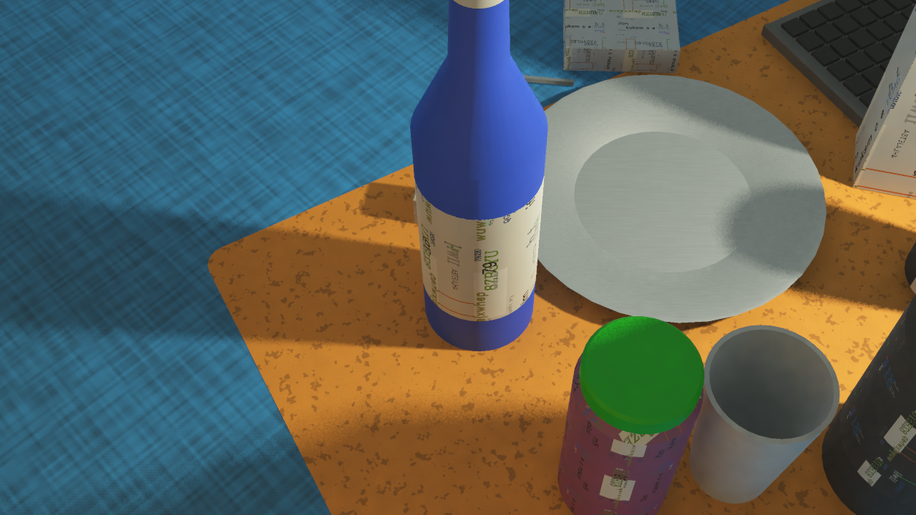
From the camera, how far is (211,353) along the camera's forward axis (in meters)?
0.70

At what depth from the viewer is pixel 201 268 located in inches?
29.12

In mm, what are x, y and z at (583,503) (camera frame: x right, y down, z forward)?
(74, 145, 601)

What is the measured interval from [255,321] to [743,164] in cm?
38.1

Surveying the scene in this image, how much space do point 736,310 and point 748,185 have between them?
121mm

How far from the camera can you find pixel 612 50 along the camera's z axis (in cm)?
82.3

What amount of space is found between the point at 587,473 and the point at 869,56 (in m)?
0.46

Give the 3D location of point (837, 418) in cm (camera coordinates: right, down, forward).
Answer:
(23.4, 9.9, 63.0)

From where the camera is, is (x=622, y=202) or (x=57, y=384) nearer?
(x=57, y=384)

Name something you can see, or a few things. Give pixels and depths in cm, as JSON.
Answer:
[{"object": "jar", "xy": [629, 417], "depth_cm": 50.1}, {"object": "plate", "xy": [675, 199], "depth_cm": 76.2}]

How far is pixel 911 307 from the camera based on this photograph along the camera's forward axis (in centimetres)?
52.2

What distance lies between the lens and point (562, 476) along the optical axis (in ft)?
2.01

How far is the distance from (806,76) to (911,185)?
13.3 centimetres

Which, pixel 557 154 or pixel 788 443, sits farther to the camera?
pixel 557 154

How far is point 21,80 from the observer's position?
0.85 meters

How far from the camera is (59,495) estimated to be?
0.64 m

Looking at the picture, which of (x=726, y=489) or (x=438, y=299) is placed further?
(x=438, y=299)

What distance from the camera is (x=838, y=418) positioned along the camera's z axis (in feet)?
2.06
